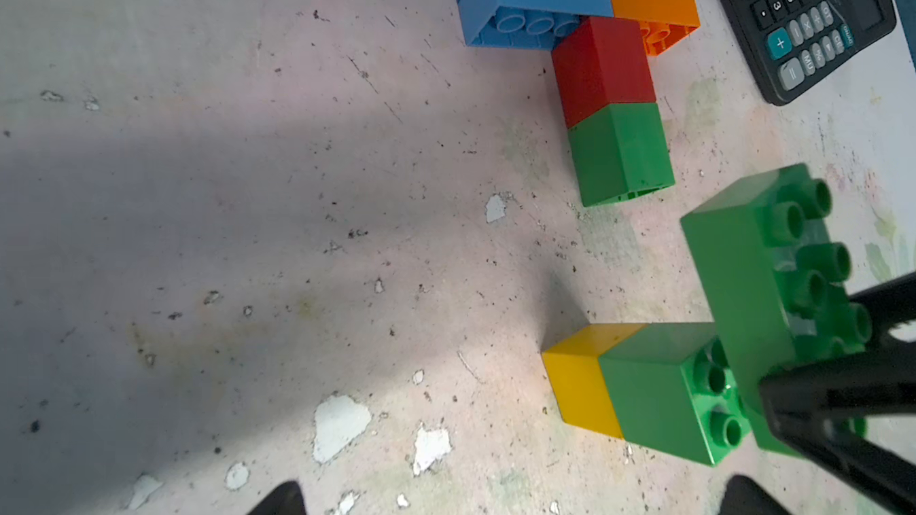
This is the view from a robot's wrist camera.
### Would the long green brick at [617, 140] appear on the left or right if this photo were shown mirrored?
left

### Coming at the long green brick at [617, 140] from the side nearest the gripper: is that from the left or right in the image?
left

